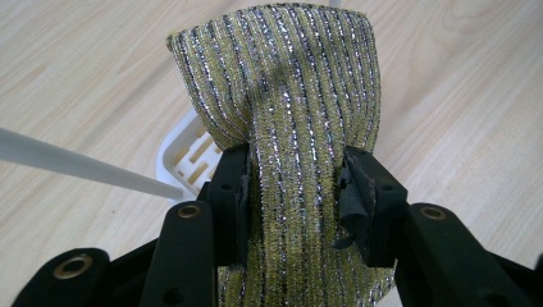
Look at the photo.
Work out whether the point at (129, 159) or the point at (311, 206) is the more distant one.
the point at (129, 159)
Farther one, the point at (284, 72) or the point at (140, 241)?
the point at (140, 241)
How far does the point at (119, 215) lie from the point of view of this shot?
approximately 7.6 inches
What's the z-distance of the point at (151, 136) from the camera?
approximately 8.1 inches
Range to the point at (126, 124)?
approximately 8.3 inches
